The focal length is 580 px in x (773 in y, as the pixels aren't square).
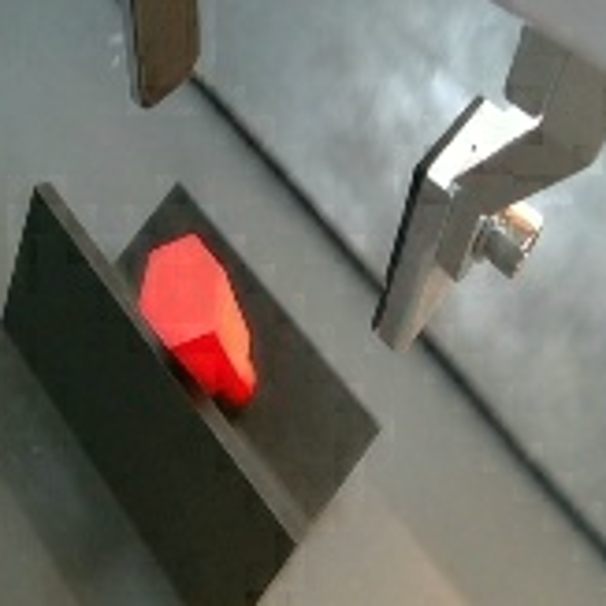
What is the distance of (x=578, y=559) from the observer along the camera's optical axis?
33.4 cm

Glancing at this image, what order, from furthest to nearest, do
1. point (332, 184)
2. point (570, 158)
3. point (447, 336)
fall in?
point (332, 184)
point (447, 336)
point (570, 158)

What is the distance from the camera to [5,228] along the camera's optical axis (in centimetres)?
23.5

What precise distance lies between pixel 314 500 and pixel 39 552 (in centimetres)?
10.3

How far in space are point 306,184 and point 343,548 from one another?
212mm

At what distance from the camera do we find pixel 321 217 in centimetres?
39.8

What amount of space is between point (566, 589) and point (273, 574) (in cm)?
21.1

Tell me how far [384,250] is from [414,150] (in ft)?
0.195

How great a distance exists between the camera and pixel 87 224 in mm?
267

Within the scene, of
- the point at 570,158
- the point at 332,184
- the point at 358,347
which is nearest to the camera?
the point at 570,158

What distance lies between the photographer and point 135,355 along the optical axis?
6.86 inches

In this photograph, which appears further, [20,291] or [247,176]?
[247,176]

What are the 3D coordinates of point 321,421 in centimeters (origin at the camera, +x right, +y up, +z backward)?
(0.7, -3.5, -23.4)

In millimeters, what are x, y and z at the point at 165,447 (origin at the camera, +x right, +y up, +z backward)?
(-42, -33, -175)

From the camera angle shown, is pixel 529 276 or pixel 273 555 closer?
pixel 273 555

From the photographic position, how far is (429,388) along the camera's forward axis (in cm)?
35.5

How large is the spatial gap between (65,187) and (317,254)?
163 millimetres

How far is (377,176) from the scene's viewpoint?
40.2 centimetres

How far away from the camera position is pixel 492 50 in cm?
42.6

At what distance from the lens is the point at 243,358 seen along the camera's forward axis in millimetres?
191

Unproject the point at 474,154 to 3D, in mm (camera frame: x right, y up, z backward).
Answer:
(30, 20, -107)

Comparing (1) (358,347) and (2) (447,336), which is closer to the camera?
(1) (358,347)

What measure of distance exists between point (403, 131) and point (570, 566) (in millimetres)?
223
